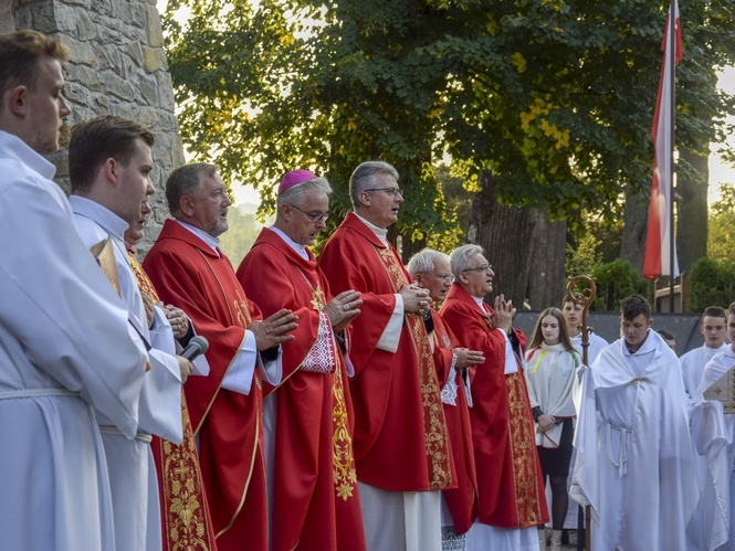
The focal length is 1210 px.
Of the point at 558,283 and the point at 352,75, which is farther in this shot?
the point at 558,283

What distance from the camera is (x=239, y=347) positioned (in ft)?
17.1

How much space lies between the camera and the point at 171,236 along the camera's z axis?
5525 millimetres

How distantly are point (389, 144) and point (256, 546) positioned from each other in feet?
29.1

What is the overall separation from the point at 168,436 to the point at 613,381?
7140mm

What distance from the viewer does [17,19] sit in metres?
6.61

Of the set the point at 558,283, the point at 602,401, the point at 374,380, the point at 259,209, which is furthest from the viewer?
the point at 558,283

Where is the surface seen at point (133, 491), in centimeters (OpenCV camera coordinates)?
(-68, 62, 348)

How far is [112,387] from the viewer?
10.2 feet

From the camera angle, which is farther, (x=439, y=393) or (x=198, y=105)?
(x=198, y=105)

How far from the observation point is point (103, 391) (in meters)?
3.09

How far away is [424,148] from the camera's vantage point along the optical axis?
14134 millimetres

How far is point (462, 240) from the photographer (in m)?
28.9

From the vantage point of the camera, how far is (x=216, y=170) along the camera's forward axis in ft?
18.7

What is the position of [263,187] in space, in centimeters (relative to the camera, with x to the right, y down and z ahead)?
(-136, -116, 1586)

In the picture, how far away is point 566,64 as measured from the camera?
1437 cm

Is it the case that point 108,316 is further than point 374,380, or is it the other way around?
point 374,380

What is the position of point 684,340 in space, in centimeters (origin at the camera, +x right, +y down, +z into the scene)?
(399, 82, 1528)

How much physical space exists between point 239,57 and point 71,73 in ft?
25.1

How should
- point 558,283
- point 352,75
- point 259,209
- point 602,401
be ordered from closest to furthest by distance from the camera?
point 602,401, point 352,75, point 259,209, point 558,283

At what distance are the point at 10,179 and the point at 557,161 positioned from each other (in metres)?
12.2

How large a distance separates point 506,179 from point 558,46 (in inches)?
67.7

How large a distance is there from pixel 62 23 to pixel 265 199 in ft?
30.2
